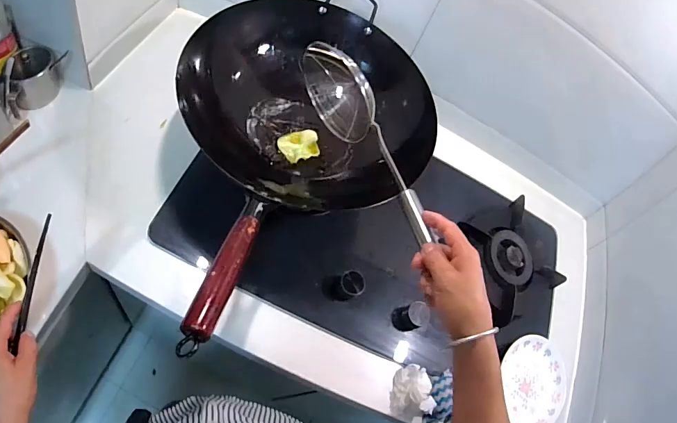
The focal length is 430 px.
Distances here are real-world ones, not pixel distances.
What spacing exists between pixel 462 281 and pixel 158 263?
43.4 cm

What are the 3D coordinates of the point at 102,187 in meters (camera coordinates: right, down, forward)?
(-0.381, -0.039, 0.618)

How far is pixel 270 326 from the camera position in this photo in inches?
24.01

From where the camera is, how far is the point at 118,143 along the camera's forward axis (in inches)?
26.02

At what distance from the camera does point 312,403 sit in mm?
1243

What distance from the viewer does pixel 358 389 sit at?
0.605m

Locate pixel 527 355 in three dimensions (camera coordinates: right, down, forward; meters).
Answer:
(0.367, 0.262, 0.715)

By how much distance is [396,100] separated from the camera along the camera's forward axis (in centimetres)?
59.6

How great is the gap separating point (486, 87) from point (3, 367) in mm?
890

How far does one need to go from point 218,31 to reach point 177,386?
1087 millimetres

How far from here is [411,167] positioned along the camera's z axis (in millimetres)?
582

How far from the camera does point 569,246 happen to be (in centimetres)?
91.2

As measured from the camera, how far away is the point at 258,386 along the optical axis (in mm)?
1199

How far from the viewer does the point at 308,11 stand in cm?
69.7

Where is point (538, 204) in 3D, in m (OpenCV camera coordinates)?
(0.489, -0.012, 0.952)

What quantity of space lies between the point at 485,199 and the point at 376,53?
1.272 ft

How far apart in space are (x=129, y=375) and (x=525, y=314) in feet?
3.611
